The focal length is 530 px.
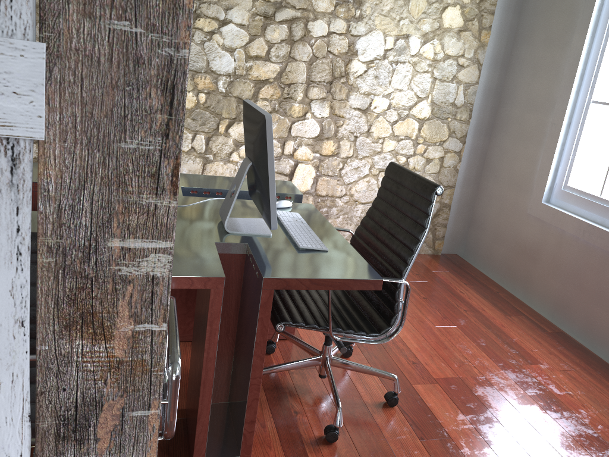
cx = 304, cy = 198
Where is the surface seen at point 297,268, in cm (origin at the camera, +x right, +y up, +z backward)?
(-3, -24, -178)

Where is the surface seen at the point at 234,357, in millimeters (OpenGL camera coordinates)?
(-276, -621, -2061)

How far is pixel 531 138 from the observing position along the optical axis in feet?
12.4

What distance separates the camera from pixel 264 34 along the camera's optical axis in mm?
3495

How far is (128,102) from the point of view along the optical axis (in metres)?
0.68

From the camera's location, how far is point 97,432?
0.81 m

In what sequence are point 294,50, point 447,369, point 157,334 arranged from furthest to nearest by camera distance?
point 294,50 > point 447,369 > point 157,334

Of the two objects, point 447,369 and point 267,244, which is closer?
point 267,244

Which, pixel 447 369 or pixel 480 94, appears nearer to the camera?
pixel 447 369

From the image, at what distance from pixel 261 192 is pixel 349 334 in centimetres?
64

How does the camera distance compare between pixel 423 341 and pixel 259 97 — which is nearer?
pixel 423 341

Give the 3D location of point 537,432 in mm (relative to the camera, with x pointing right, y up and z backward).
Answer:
(1014, -1017, -2292)

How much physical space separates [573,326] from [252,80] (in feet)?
8.59

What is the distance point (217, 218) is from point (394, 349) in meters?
1.27

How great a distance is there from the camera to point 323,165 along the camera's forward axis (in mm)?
3886

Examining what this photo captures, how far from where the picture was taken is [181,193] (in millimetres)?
2444

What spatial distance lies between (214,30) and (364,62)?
107 cm

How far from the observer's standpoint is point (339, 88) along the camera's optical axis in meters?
3.74

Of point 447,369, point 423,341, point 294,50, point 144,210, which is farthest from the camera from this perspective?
point 294,50

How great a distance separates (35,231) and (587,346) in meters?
3.08

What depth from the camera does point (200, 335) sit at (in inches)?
70.9

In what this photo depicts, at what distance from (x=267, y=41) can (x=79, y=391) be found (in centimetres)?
305

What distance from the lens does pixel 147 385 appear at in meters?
0.81
